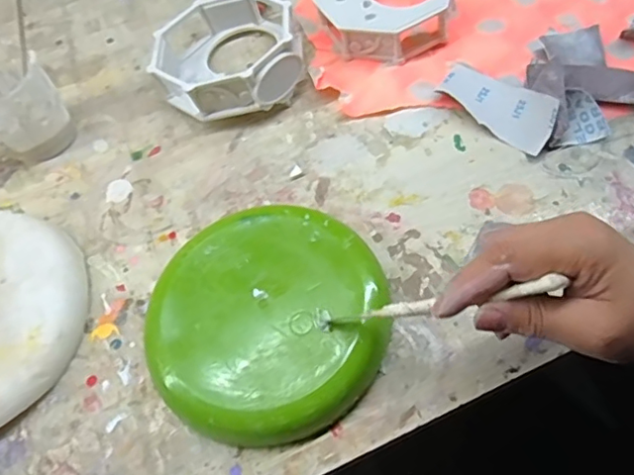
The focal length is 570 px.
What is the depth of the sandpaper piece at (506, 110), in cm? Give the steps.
Endpoints: (443, 79), (552, 134)
Physical size ≈ 9.4 cm
Size in the image = √((552 - 443)² + (134 - 79)²) = 122 px
Depth = focal length × physical size / size in the image = 570 × 9.4 / 122 = 43.9 cm
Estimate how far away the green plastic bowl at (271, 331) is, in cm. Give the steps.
Endpoints: (143, 326), (391, 326)
Physical size ≈ 15.7 cm
Size in the image = 391 - 143 = 248 px
Depth = focal length × physical size / size in the image = 570 × 15.7 / 248 = 36.1 cm
